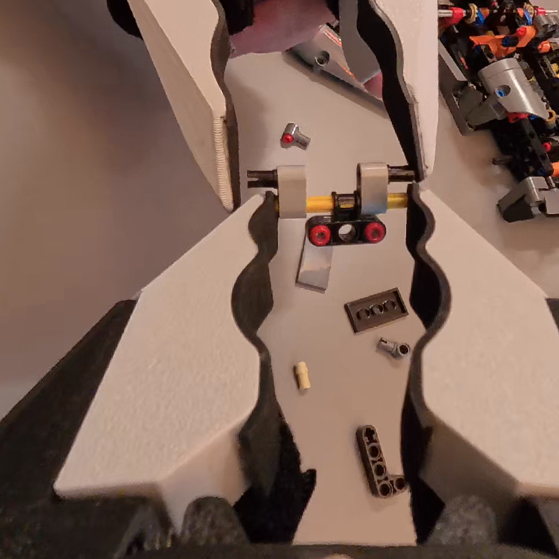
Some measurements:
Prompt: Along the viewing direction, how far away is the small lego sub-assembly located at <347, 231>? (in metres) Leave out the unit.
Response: 0.145

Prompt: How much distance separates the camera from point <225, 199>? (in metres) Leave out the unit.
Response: 0.135

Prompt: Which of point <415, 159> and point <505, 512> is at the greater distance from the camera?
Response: point <415, 159>

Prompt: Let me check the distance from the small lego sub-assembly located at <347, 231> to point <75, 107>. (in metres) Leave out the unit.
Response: 0.182

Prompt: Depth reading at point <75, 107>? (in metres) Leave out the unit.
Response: 0.260

